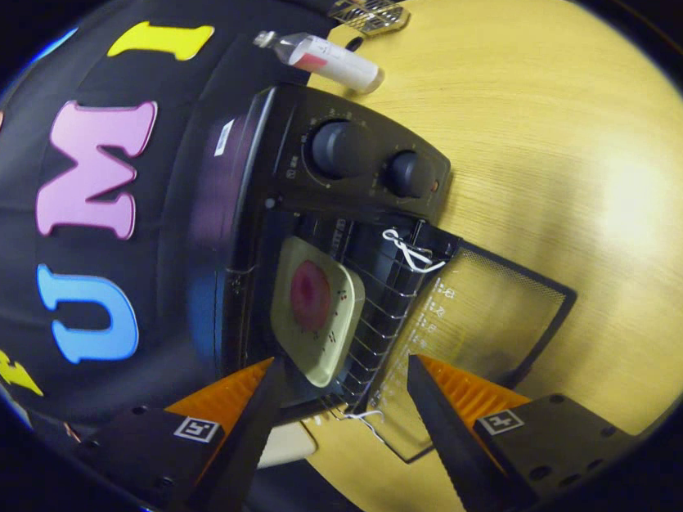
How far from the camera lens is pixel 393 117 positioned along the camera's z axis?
0.960 feet

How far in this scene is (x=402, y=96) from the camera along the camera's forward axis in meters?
0.278

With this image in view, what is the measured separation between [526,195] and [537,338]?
0.138 metres

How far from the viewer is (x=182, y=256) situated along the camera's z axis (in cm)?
60.7

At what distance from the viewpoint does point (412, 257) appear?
7.87 inches

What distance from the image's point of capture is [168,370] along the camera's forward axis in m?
0.641

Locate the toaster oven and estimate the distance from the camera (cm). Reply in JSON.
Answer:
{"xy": [333, 195], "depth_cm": 15.4}

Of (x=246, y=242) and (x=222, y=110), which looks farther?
(x=222, y=110)

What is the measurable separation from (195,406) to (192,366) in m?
0.815

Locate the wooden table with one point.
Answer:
(586, 155)

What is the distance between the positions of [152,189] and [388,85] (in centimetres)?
56.7

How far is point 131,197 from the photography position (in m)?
0.479

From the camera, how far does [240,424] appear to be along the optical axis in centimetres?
7.5

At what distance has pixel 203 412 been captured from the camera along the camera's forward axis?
0.258 feet

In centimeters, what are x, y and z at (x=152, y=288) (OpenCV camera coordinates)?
(-50.0, 9.9, 57.8)

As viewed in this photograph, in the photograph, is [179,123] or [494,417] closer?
[494,417]

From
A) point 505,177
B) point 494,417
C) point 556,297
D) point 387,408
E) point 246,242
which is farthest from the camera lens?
point 387,408

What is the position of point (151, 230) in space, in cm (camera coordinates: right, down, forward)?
(-46.7, -7.3, 53.8)

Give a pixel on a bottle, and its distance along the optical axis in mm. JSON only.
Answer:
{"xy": [333, 60], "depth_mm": 247}

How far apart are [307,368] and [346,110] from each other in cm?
27.5
